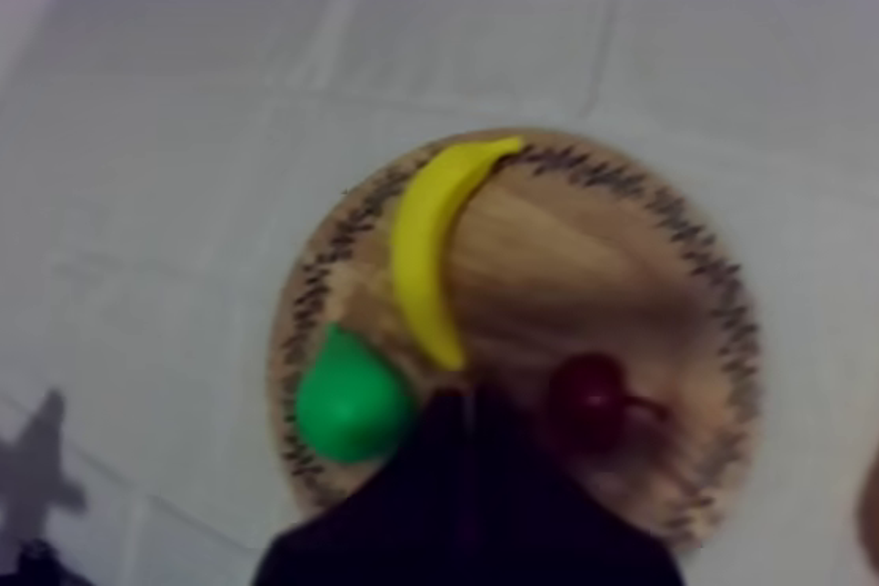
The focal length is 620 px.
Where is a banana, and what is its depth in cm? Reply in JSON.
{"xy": [453, 174], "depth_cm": 36.5}
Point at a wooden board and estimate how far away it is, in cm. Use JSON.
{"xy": [589, 267], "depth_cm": 37.0}
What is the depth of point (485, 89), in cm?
41.7
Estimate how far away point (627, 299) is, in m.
0.360
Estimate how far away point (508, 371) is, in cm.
36.8
